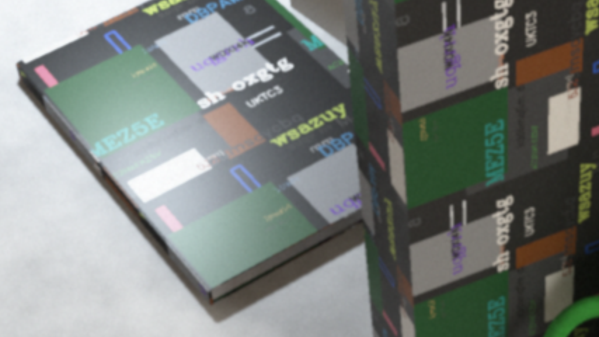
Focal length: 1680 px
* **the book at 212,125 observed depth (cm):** 103
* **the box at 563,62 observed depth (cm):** 74
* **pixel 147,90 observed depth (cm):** 106
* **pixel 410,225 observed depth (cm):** 77
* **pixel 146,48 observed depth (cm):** 109
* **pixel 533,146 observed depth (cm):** 77
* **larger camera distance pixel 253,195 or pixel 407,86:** pixel 253,195
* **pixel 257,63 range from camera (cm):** 107
